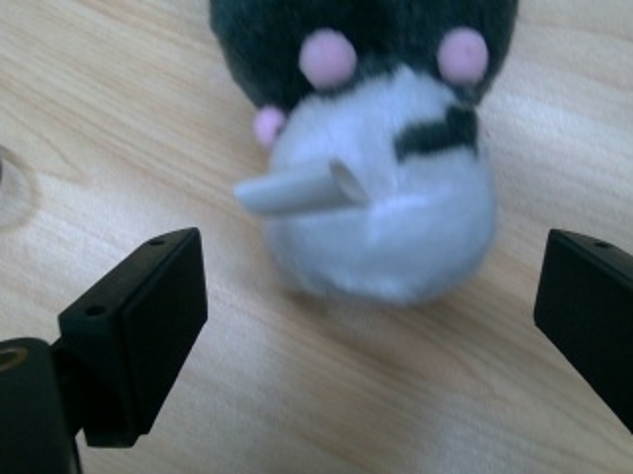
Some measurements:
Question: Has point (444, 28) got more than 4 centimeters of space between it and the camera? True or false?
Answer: true

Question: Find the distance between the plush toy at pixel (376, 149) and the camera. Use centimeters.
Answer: Depth: 7.7 centimeters.

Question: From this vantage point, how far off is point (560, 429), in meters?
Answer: 0.125 meters from the camera.

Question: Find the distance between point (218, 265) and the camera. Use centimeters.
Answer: The camera is 13.4 centimeters from point (218, 265).

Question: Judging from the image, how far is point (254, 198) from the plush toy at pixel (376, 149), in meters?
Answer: It's about 0.024 meters.

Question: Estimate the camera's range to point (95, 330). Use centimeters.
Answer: 6.4 centimeters, roughly.

